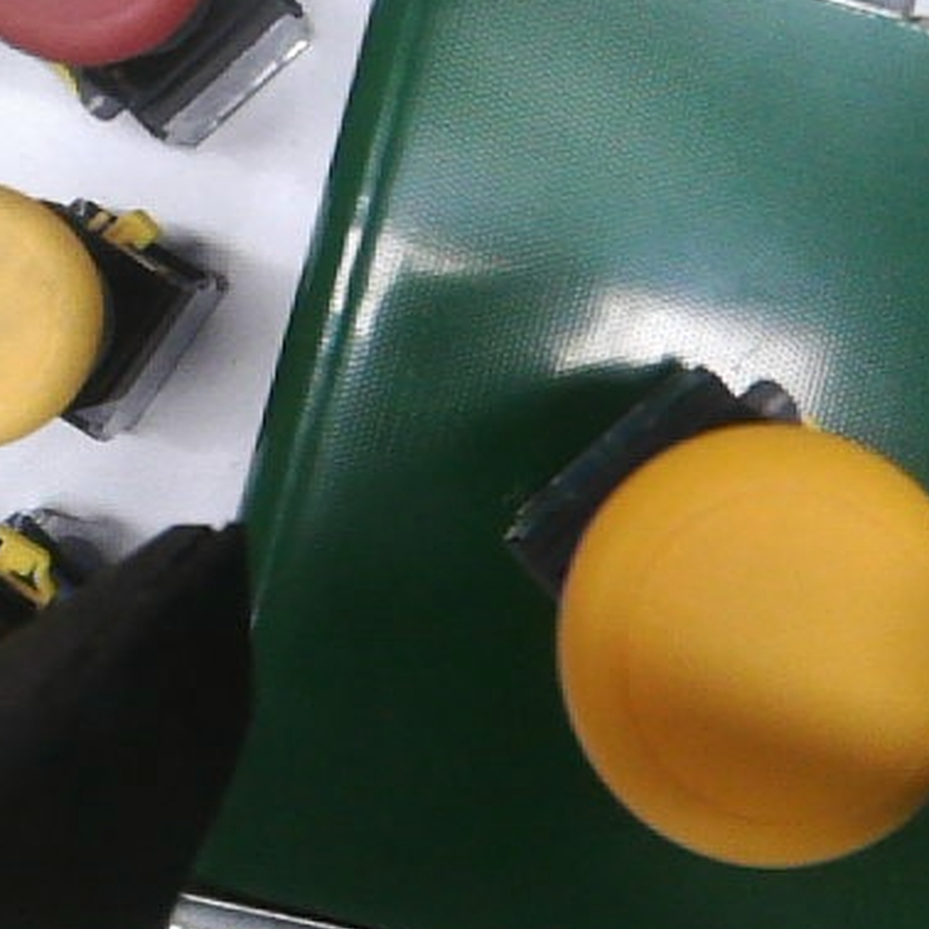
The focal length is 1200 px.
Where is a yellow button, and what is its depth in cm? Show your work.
Pixel: (772, 642)
Edges: (703, 853), (841, 438)
Span in pixels = sqrt((841 - 703)**2 + (853 - 438)**2) = 437 px
True span ~ 3.9 cm
Distance from the camera = focal length * true span / span in pixels = 1200 * 3.9 / 437 = 10.7 cm
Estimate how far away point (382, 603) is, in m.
0.18
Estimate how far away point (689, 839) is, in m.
0.11
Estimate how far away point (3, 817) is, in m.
0.07
